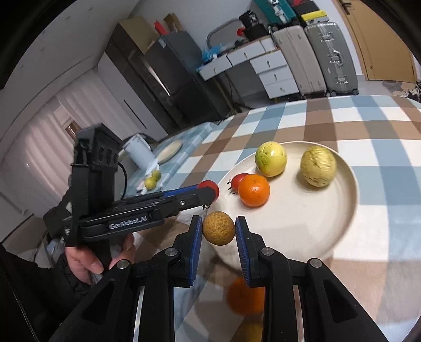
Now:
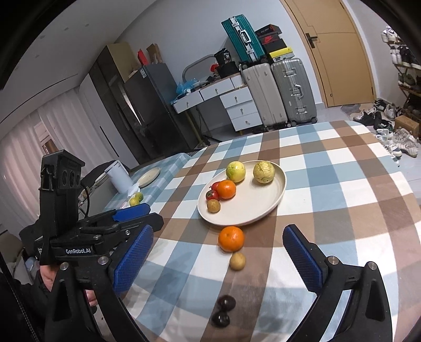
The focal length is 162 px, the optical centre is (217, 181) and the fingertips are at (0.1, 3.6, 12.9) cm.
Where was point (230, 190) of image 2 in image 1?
[259, 194]
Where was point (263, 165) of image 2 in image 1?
[319, 156]
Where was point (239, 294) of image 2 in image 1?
out of view
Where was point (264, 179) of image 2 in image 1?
[319, 181]
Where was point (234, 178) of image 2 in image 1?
[267, 170]
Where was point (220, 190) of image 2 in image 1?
[245, 192]
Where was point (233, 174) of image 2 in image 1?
[267, 164]
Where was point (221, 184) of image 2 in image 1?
[246, 182]
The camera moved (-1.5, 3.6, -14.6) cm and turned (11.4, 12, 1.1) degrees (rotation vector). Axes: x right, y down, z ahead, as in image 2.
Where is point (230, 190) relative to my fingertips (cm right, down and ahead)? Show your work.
Same point in image 1: (259, 194)
Lens distortion: small
With the camera's turn undone = (259, 194) rotated by (-11.4, -12, -1.1) degrees = (225, 226)
Parallax in y = 226 − 190 = 36 px
Pixels from centre = 226 − 181 = 45 px
Depth = (focal length × move down − pixels from centre × move ahead) / parallax = (162 × 3.6 − 45 × (-14.6)) / 36 = (583.2 − (-657)) / 36 = 1240.2 / 36 = 34.5 cm
Right of the camera ≈ 2.6 cm
Down from the camera ≈ 1.8 cm
From the fingertips = (right, down, depth) − fingertips = (2.6, 1.8, 34.5) − (0.1, 3.6, 12.9) = (2.5, -1.8, 21.6) cm
Between the fingers? no
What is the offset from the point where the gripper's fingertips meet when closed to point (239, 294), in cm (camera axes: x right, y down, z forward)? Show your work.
Same point in image 1: out of view, so can't triangulate
Depth by eye ≈ 18.0 cm
Right of the camera ≈ 2.9 cm
Down from the camera ≈ 15.4 cm
From the fingertips = (right, down, depth) − fingertips = (2.9, 15.4, 18.0) − (0.1, 3.6, 12.9) = (2.8, 11.8, 5.1) cm
Between the fingers? no
